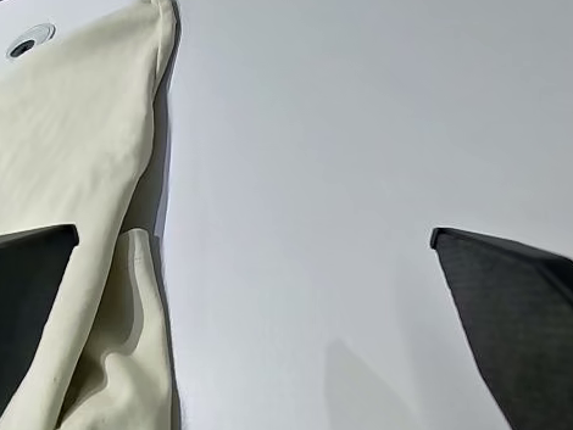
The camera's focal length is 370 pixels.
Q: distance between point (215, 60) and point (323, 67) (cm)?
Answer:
8.6 cm.
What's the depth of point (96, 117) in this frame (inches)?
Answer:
10.5 in.
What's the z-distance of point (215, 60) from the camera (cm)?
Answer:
27.0 cm.
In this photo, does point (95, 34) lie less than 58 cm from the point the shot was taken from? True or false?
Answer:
True.
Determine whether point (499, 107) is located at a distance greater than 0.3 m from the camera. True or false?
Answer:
False.
